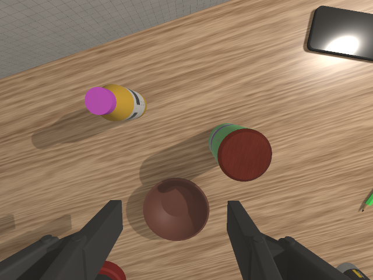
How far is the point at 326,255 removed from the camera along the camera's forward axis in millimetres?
384

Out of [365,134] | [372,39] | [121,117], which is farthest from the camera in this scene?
[365,134]

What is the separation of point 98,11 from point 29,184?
645 mm

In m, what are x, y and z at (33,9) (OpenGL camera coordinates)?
(-0.471, 0.401, -0.607)

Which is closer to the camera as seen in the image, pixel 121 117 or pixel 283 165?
pixel 121 117

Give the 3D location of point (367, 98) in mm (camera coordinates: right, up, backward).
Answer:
(315, 71, -342)

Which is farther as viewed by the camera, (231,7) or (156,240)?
(156,240)

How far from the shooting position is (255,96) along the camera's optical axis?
1.127 feet

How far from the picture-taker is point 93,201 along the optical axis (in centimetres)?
37.5

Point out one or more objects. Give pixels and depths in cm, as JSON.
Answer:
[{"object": "bottle", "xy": [115, 102], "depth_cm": 22.4}, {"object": "bowl", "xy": [176, 210], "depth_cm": 37.1}, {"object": "can", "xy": [240, 151], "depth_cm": 23.4}, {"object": "phone", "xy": [341, 33], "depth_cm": 32.0}]

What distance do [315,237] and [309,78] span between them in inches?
11.71

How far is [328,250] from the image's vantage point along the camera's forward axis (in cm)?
38.3

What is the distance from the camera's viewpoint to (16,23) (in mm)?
640

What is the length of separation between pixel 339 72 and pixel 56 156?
524 mm

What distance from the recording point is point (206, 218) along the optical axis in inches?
13.22

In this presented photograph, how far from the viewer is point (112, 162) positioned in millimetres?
364

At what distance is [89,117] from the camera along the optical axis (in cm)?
35.3

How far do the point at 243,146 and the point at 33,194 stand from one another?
1.299 feet
